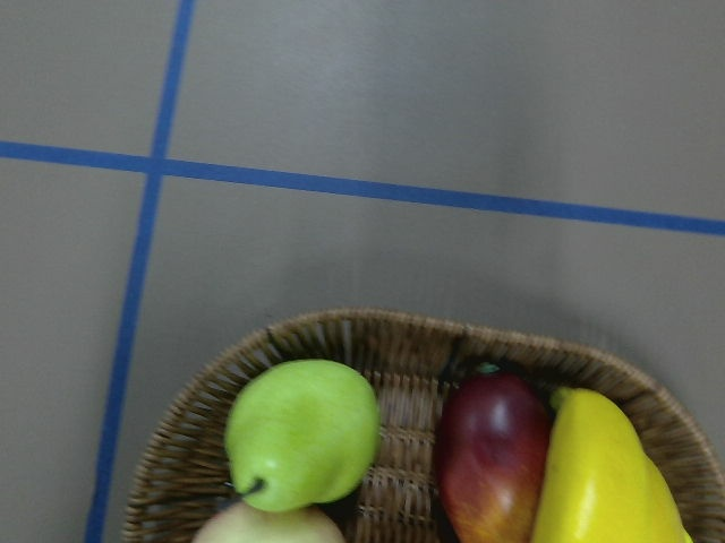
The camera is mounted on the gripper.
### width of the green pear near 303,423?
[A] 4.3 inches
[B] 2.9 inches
[B]

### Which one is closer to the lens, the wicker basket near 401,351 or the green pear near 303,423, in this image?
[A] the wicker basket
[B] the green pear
[B]

